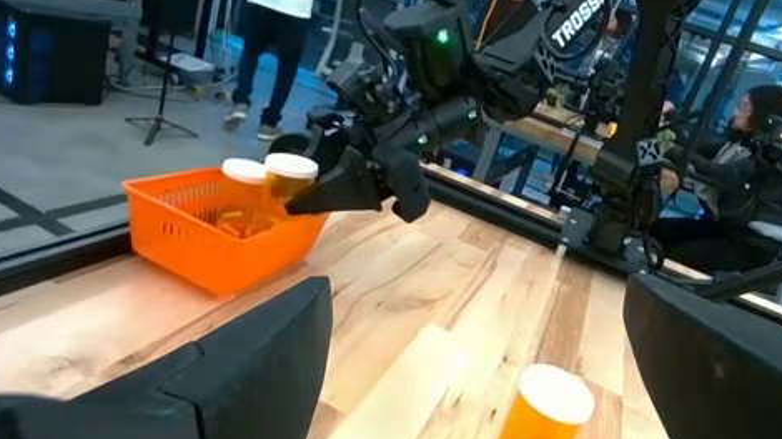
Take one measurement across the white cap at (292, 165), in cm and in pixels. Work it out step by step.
Actual span ≈ 4.1 cm
Endpoints: (267, 161), (316, 170)
Span in the image = √((316 - 267)² + (170 - 161)²) = 50 px
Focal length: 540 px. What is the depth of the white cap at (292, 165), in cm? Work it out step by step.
Distance from the camera = focal length · actual span / span in the image = 540 · 4.1 / 50 = 44.3 cm
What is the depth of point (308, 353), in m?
0.092
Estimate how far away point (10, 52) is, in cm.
260.6
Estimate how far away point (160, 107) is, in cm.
314.2
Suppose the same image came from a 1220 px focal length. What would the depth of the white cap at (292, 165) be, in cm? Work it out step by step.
Distance from the camera = focal length · actual span / span in the image = 1220 · 4.1 / 50 = 100.0 cm
